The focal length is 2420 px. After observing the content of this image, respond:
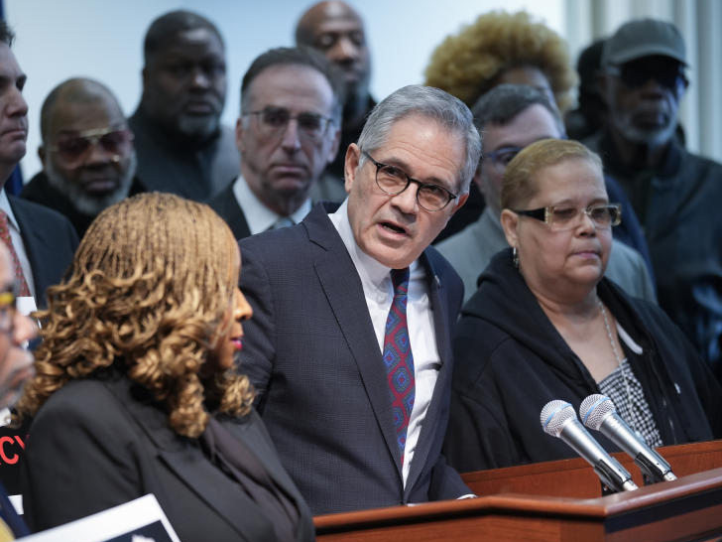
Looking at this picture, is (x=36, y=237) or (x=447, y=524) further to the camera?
(x=36, y=237)

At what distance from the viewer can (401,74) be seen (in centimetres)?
1354

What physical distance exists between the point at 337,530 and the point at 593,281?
84.3 inches

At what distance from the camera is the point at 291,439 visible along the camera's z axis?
202 inches

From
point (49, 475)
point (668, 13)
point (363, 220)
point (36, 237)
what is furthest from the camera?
point (668, 13)

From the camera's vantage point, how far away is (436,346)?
5609mm

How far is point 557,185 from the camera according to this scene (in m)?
6.46

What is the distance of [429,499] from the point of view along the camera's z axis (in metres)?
5.39

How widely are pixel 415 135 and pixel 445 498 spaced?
2.68 ft

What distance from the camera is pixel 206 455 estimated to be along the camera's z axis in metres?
3.99

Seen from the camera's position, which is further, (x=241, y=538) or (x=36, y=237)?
(x=36, y=237)

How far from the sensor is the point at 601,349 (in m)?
6.49

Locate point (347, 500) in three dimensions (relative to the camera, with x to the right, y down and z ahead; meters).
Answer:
(-0.03, 0.48, 5.07)

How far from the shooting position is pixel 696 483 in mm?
4600

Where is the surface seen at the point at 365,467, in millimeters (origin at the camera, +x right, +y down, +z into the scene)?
(9, 414, 5118)

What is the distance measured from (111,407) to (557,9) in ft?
35.6

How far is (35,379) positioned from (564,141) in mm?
3049

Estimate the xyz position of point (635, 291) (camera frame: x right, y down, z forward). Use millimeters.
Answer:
(862, 64, 7627)

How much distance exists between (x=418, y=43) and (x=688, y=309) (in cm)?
515

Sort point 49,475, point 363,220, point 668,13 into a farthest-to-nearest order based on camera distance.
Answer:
point 668,13 → point 363,220 → point 49,475

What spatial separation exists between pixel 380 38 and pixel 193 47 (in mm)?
4946

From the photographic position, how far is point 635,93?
362 inches

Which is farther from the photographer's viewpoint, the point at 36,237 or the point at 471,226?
the point at 471,226
